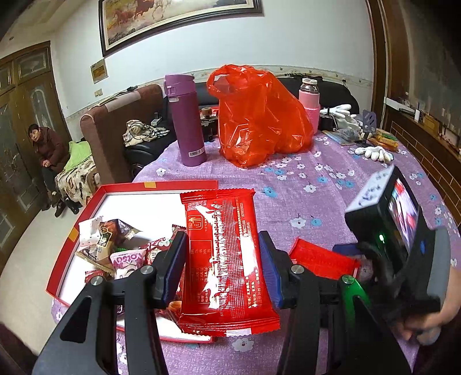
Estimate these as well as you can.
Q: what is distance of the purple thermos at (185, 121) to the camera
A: approximately 363mm
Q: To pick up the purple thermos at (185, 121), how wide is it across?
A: approximately 62mm
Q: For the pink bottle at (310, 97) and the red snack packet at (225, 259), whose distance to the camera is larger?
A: the pink bottle
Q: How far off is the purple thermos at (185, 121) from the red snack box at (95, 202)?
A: approximately 261mm
